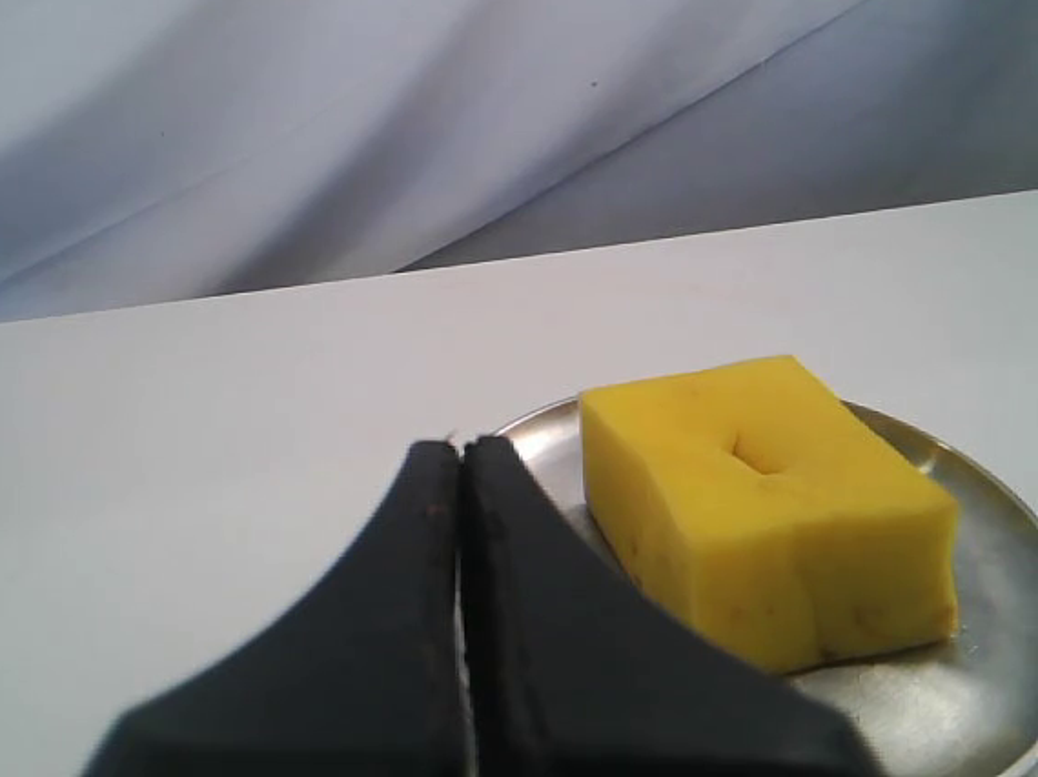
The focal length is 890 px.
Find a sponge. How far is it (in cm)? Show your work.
Position in the image: (765, 506)
Edges: (610, 545), (942, 486)
Size in the image = √((942 − 610)² + (545 − 486)²) = 337 px
Physical size ≈ 9.6 cm
Distance = focal length × physical size / size in the image = 890 × 9.6 / 337 = 25.4 cm
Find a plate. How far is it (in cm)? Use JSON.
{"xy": [975, 725], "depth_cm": 22.2}
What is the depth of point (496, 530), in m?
0.090
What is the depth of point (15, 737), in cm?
29.2
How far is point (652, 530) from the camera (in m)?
0.253
